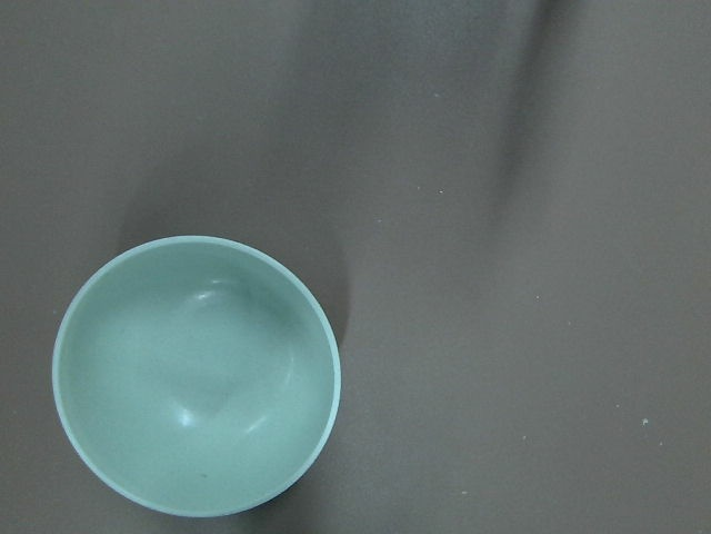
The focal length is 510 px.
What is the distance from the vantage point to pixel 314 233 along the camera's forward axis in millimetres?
289

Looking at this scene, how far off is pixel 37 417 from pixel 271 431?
0.457 ft

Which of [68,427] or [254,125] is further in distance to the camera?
[254,125]

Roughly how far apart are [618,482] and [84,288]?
312mm

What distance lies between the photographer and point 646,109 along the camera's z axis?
11.25 inches

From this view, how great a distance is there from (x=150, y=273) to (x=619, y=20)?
0.284 meters

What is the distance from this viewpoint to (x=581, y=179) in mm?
289

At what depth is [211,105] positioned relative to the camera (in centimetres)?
28.2

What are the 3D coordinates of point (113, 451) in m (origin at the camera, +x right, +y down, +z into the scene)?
(-0.120, 0.092, 0.254)

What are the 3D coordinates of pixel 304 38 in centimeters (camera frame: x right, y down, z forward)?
(-2.8, -12.3, 27.9)

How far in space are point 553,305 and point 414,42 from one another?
16.6 cm

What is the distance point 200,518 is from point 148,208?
0.603 ft

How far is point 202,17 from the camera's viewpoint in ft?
0.910

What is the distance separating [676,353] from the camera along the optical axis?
0.981 ft

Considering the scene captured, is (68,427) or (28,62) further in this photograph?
(28,62)

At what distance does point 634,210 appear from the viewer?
29.1cm

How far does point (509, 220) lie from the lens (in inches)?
11.44

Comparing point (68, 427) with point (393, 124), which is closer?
point (68, 427)

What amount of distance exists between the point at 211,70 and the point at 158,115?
38mm

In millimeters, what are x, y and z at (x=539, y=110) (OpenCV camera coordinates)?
(101, -86, 285)

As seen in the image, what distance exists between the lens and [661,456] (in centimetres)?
30.5
